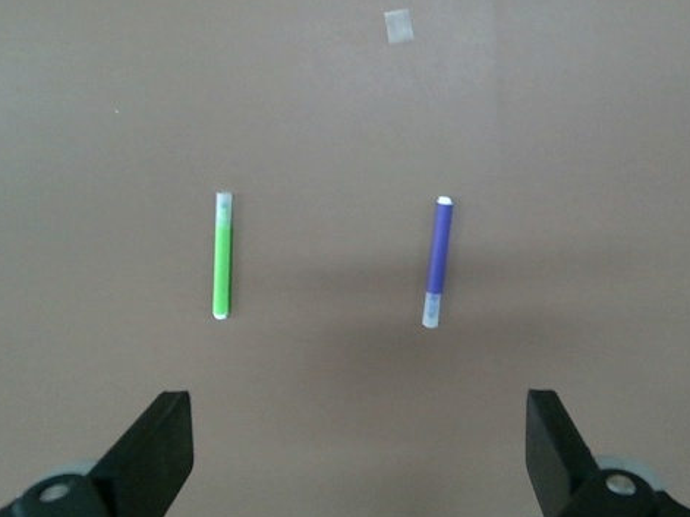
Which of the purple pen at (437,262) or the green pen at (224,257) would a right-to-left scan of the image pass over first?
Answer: The purple pen.
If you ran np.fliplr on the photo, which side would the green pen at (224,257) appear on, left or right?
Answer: Right.
